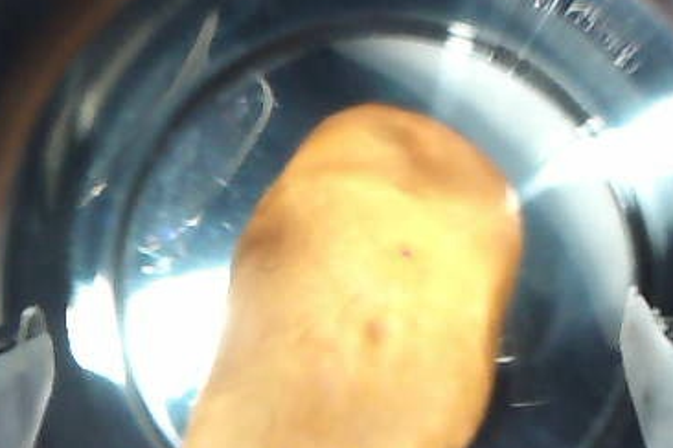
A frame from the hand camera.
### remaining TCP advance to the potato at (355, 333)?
Only counting the approach direction, the potato at (355, 333) is forward of the fingertip plane by 1.2 centimeters.

